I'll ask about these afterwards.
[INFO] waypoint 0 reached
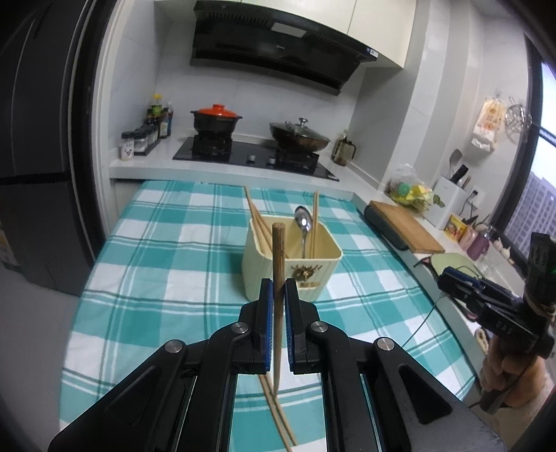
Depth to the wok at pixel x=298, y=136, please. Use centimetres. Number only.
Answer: 87.8
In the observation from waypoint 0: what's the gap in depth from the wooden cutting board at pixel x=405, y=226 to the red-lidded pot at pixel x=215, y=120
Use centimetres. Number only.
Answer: 12.8
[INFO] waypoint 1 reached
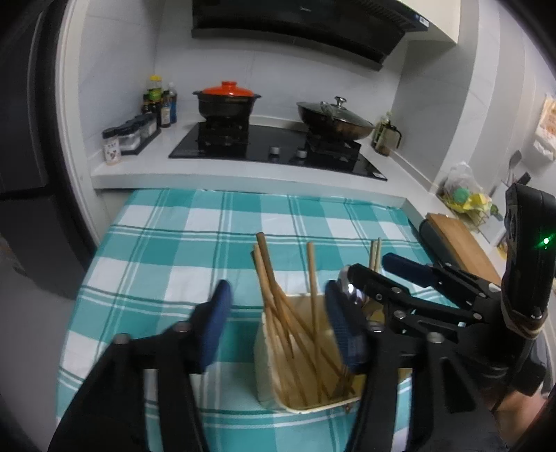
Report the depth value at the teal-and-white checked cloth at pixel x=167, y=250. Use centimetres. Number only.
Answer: 38.3
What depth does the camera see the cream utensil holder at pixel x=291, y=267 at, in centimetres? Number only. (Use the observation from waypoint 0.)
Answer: 33.9
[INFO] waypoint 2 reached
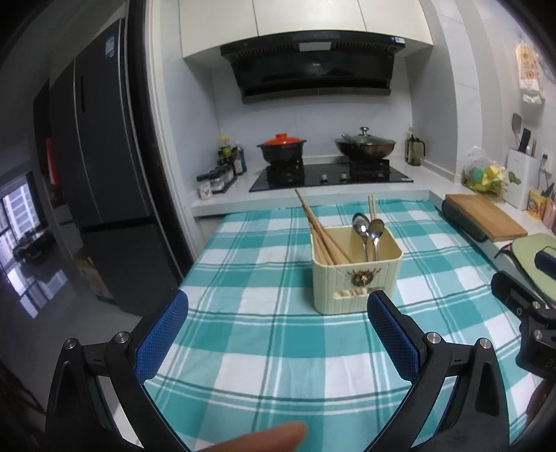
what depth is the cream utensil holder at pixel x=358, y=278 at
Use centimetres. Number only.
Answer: 32.6
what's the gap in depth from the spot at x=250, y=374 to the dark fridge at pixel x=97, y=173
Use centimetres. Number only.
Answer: 48.6
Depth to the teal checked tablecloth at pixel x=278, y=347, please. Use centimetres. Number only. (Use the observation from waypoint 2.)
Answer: 33.1
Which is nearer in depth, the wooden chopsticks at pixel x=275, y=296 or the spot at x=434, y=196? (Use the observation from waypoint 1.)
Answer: wooden chopsticks at pixel x=275, y=296
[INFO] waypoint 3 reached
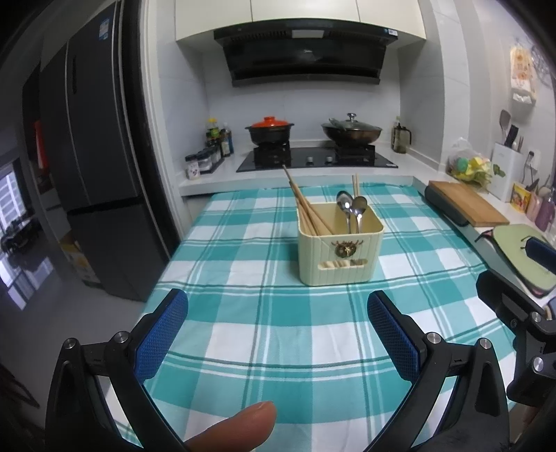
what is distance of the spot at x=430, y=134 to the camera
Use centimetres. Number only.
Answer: 82.8
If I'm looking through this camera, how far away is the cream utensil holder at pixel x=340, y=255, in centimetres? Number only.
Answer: 36.6
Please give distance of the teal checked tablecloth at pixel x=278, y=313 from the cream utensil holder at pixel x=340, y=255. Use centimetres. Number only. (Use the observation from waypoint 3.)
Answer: 15.2
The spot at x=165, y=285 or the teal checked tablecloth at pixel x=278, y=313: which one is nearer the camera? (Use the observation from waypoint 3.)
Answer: teal checked tablecloth at pixel x=278, y=313
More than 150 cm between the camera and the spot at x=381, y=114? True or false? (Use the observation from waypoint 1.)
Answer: false
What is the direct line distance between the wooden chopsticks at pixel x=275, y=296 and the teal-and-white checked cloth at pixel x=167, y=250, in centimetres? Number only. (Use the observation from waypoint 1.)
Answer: 27.9
